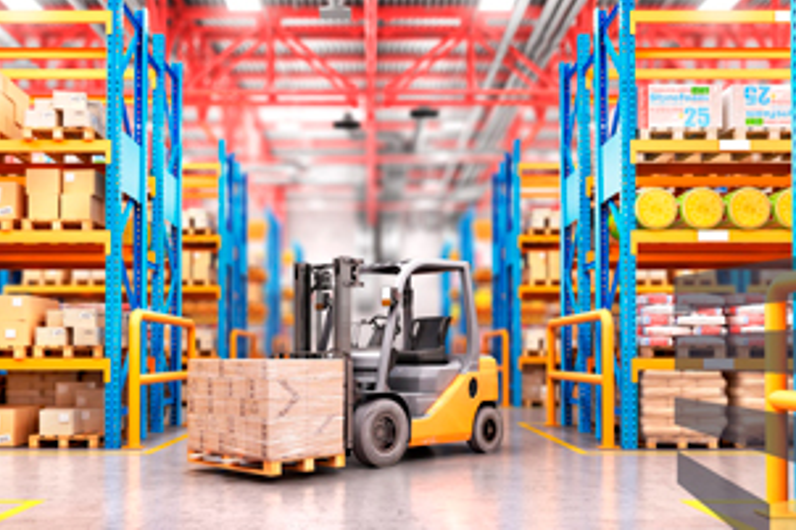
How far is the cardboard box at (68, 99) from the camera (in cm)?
898.4
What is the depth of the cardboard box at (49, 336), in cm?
926.6
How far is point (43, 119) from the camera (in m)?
8.930
